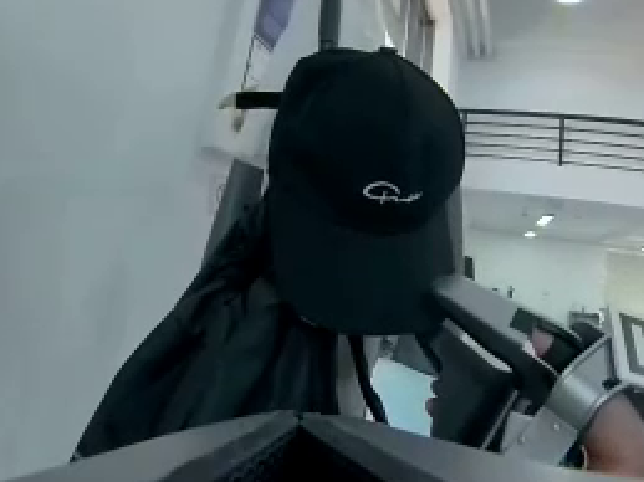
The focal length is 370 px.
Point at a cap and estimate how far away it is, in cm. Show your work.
Location: (369, 140)
Edges: (357, 334), (371, 54)
Apparent size = √((371 - 357)² + (334 - 54)²) = 280 px
True size ≈ 22.7 cm
Distance = focal length × true size / apparent size = 370 × 22.7 / 280 = 30.0 cm
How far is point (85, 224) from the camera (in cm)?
73.6
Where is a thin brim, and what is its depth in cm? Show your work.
Location: (346, 279)
Edges: (272, 257), (440, 277)
Apparent size = √((440 - 272)² + (277 - 257)²) = 169 px
True size ≈ 14.0 cm
Distance = focal length × true size / apparent size = 370 × 14.0 / 169 = 30.7 cm
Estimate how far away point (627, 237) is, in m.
5.607
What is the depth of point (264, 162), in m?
0.556
